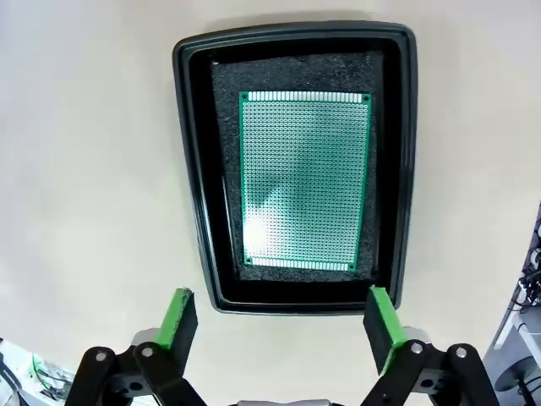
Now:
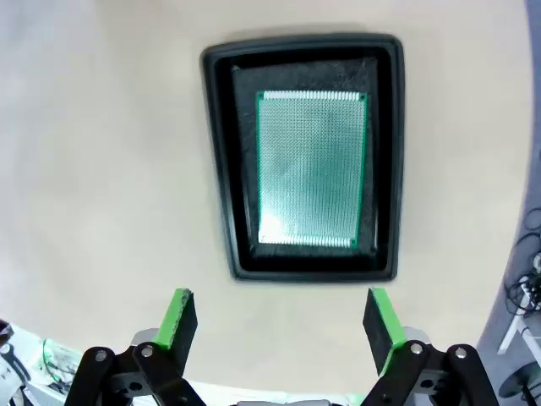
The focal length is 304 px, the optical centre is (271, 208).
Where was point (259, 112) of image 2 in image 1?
[243, 117]
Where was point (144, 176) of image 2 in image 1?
[116, 188]
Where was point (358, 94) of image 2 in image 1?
[361, 95]
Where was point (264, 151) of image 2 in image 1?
[248, 163]
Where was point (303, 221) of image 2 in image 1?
[293, 242]
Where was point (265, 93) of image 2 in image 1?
[250, 94]
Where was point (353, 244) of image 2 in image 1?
[352, 270]
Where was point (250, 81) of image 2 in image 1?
[232, 79]
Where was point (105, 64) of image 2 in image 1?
[73, 63]
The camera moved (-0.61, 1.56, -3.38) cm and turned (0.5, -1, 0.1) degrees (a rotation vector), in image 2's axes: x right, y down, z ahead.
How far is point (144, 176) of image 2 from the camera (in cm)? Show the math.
Same point in image 1: (116, 188)
Lens distortion: too large to triangulate
Depth by eye: about 26.3 cm
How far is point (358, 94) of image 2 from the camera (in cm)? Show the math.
Same point in image 1: (361, 95)
Lens distortion: too large to triangulate
Depth by eye: about 19.9 cm
